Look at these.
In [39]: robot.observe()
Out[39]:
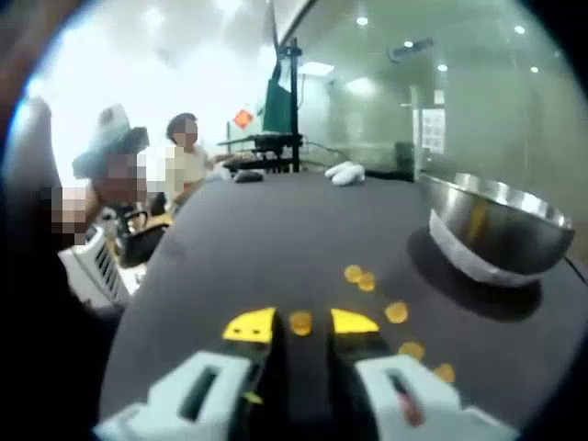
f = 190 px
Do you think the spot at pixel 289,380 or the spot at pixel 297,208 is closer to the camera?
The spot at pixel 289,380.
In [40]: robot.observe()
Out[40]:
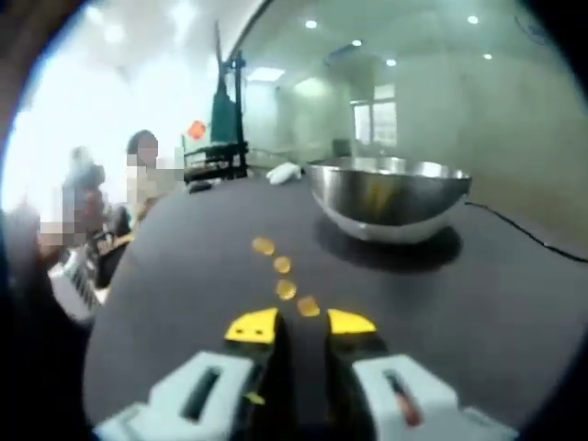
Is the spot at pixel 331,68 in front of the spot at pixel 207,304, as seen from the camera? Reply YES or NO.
NO.
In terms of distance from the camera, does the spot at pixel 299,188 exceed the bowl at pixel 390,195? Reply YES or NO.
YES.
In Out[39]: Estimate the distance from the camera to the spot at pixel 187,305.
13 centimetres.
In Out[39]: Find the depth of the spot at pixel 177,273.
17 centimetres.
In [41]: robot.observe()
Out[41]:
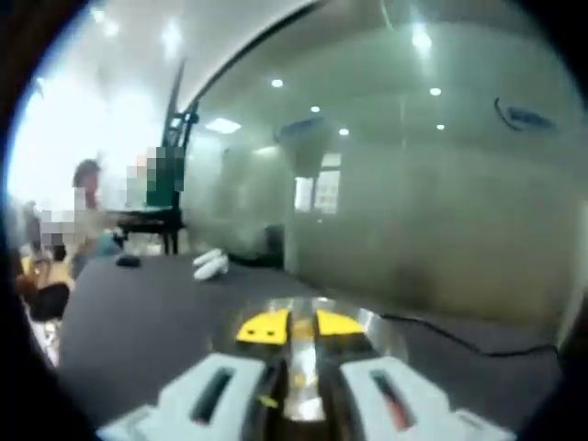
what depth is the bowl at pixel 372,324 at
21 centimetres.
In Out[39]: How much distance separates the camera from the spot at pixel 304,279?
16 centimetres.
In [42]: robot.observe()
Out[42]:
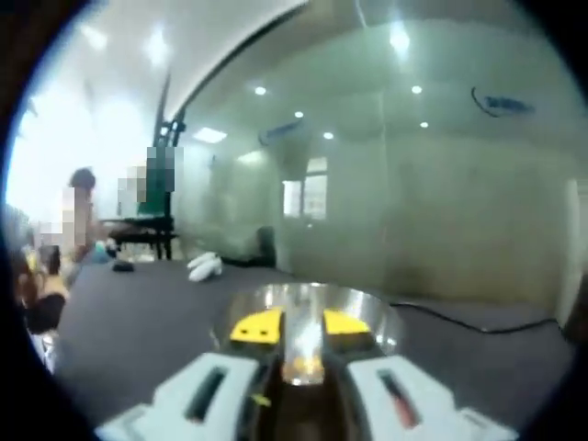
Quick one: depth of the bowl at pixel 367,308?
21 centimetres.
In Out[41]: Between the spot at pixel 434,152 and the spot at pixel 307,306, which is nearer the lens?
The spot at pixel 307,306.
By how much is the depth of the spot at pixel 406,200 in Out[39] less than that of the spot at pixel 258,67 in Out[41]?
52 centimetres.
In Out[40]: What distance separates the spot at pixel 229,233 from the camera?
27 centimetres.
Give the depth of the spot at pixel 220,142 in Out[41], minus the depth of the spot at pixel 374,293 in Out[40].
101 centimetres.
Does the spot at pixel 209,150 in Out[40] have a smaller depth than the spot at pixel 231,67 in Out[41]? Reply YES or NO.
YES.
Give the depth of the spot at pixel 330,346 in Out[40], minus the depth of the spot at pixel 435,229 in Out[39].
-7 centimetres.
